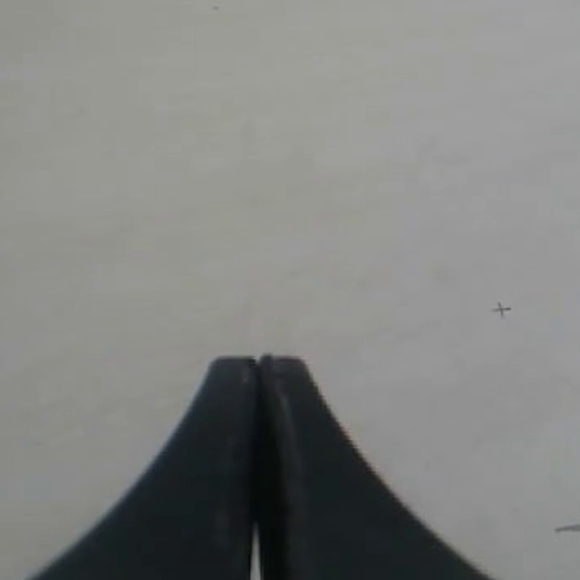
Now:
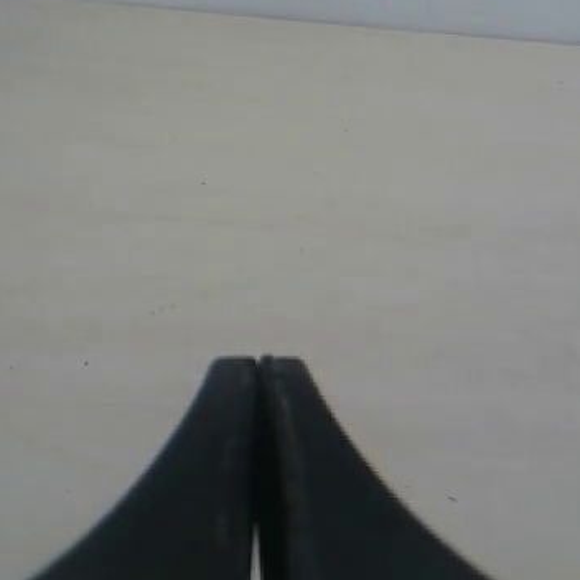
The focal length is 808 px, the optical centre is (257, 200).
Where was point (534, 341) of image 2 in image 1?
[207, 350]
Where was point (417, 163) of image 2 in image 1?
[65, 155]
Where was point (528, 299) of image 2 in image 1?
[197, 297]
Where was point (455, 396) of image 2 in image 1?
[126, 455]
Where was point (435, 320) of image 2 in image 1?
[98, 361]
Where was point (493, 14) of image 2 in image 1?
out of view
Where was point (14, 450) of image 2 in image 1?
out of view
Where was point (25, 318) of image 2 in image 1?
out of view
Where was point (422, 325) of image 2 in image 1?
[84, 373]
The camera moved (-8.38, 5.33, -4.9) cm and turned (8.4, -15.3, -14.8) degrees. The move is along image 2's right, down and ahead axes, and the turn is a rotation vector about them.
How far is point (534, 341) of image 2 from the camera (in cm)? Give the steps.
Match in image 1: (207, 350)
Lens distortion: small
With the camera's turn undone = (207, 350) rotated by (-8.4, 15.3, 14.8) degrees = (370, 489)
Shift in x = 370 - 534 = -164 px
Pixels from centre = 370 - 257 = 113 px
Depth = (focal length × move right - pixels from centre × move ahead) / shift = (808 × (-8.38) - 113 × (-4.9)) / (-164) = (-6771.04 - (-553.7)) / (-164) = -6217.34 / (-164) = 37.9 cm
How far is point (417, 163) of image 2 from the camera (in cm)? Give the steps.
Match in image 1: (65, 155)
Lens distortion: small
With the camera's turn undone = (65, 155) rotated by (-8.4, 15.3, 14.8) degrees = (285, 254)
Shift in x = 285 - 417 = -132 px
Pixels from centre = 285 - 257 = 28 px
Depth = (focal length × move right - pixels from centre × move ahead) / shift = (808 × (-8.38) - 28 × (-4.9)) / (-132) = (-6771.04 - (-137.2)) / (-132) = -6633.84 / (-132) = 50.3 cm
